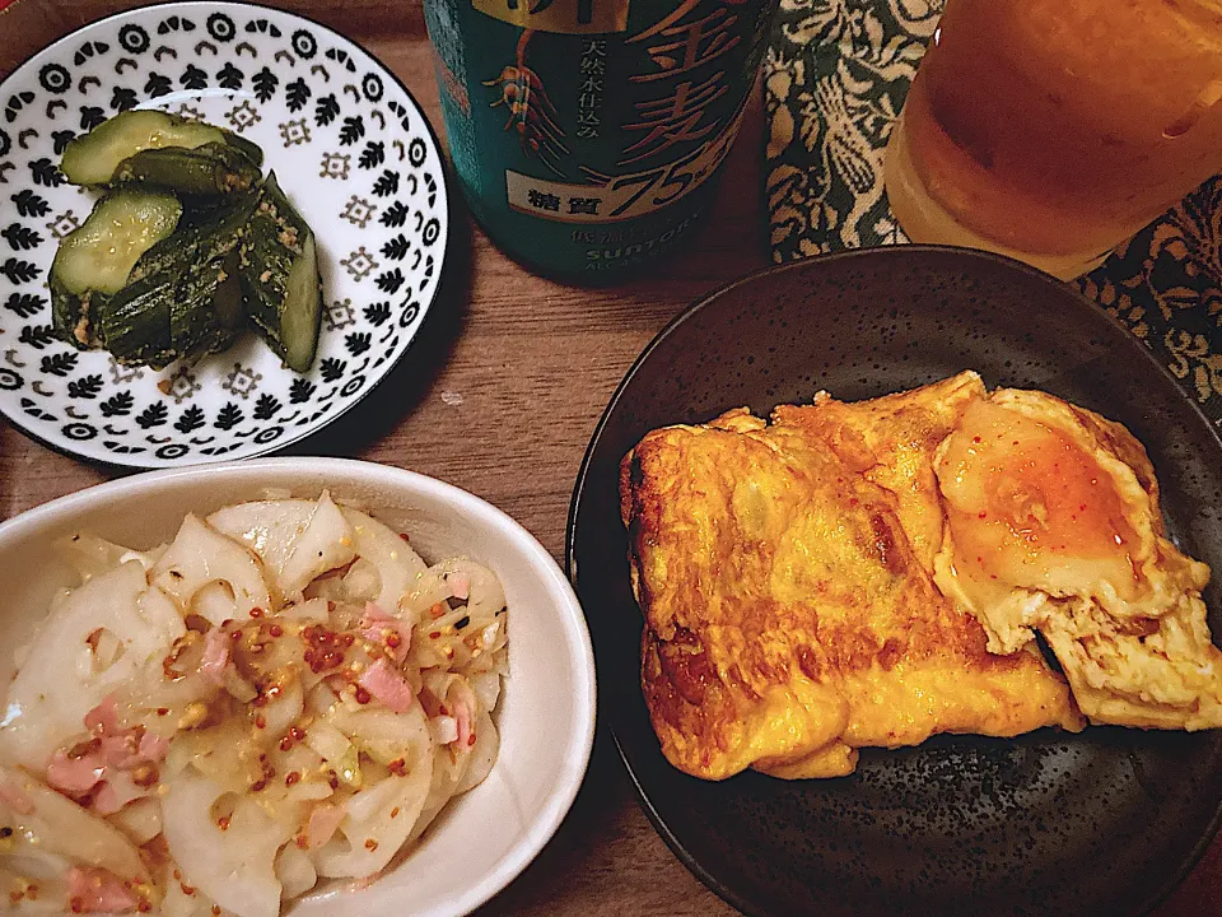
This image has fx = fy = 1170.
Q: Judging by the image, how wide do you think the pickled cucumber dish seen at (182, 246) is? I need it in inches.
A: about 2.6 in
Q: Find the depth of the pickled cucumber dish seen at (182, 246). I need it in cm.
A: about 24.3 cm
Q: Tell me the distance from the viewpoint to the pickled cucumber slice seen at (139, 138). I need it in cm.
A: about 25.7 cm
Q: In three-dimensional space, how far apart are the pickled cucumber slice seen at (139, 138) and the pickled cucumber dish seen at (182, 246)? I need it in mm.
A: about 34 mm
